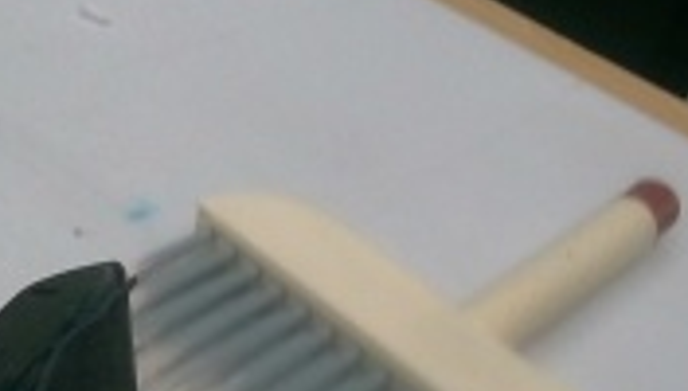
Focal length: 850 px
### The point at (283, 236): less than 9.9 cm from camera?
no

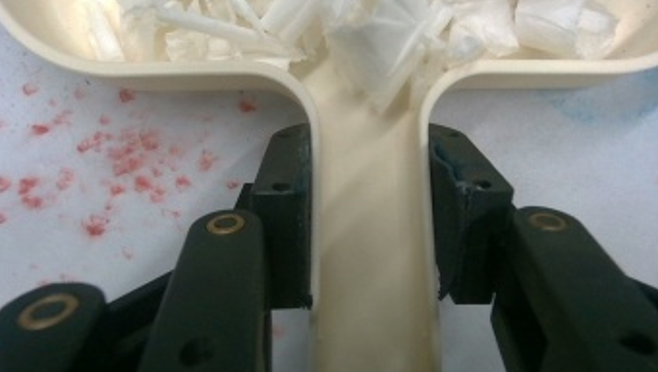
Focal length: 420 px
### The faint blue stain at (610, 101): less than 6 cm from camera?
no

